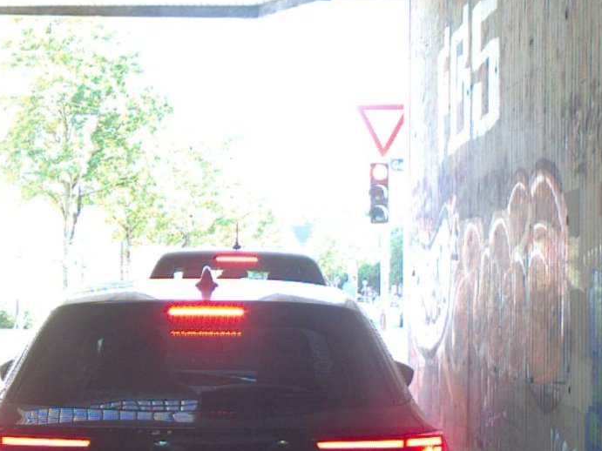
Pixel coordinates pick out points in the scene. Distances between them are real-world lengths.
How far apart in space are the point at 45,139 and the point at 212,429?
2254 inches

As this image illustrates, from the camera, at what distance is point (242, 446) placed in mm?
4221

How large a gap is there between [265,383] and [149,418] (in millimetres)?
372

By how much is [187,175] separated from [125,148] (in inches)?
421

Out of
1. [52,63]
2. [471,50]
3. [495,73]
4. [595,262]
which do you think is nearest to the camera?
[595,262]

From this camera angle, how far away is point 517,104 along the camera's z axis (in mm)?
10374

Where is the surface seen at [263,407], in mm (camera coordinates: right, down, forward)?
(-117, 542, 4380)

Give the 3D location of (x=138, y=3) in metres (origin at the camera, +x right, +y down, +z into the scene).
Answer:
(-2.00, -2.59, 17.30)

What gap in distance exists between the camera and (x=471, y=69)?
12.2 m

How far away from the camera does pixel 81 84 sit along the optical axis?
55535 mm

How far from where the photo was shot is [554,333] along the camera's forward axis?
913 cm

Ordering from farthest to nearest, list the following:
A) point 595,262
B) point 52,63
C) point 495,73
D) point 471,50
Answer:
point 52,63 > point 471,50 > point 495,73 > point 595,262

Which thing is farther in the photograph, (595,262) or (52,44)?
(52,44)

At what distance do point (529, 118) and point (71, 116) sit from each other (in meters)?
45.6

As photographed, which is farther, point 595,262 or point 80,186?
point 80,186

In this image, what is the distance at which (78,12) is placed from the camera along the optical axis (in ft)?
57.7

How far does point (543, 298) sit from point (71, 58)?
46.3m

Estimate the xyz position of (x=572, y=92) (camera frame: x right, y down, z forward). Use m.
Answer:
(1.68, -0.78, 8.78)

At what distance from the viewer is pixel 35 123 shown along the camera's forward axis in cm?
5358

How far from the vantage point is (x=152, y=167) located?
56.5 m

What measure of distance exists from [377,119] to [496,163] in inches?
344

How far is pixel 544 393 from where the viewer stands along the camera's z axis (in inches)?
374
